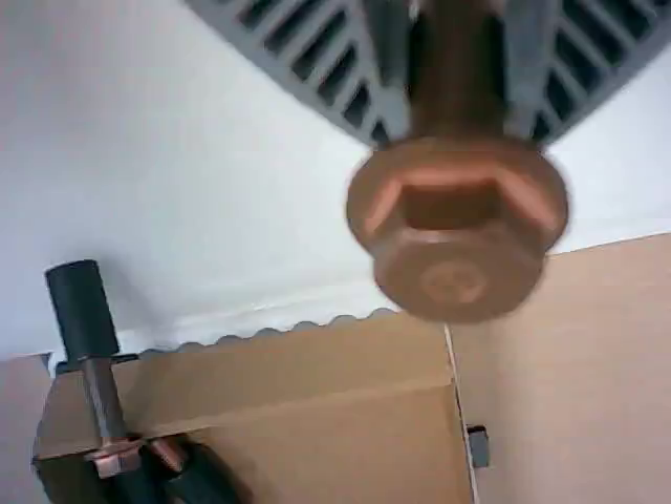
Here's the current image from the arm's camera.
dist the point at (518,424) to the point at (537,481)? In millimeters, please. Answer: 35 millimeters
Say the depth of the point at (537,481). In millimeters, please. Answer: 266 millimeters
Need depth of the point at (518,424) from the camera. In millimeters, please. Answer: 263 millimeters
